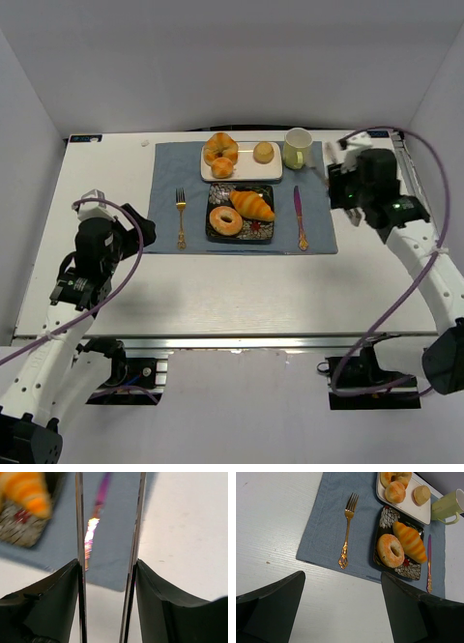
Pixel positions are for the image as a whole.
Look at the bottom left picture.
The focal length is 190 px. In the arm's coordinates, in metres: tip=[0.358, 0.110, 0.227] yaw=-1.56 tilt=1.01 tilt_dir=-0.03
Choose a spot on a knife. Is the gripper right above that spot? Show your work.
Knife: at (99, 502)
Where the gripper would land: (105, 565)
Error right in the picture ~ -0.013 m
Error up in the picture ~ 0.122 m
Picture right, in the arm's axes = (cos(yaw), sin(yaw)) = (cos(-1.56), sin(-1.56)) = (0.011, -1.000)
Picture up, in the arm's axes = (-sin(yaw), cos(yaw)) = (1.000, 0.011)
Move = error right * picture right + error up * picture up = -0.013 * (0.011, -1.000) + 0.122 * (1.000, 0.011) = (0.122, 0.014) m
Goal = tip + move = (0.358, 0.110) + (0.122, 0.014) = (0.480, 0.124) m
Length of the move = sqrt(0.122**2 + 0.014**2) = 0.123 m
Lined up (within 0.02 m)? 0.123 >= 0.02, so no
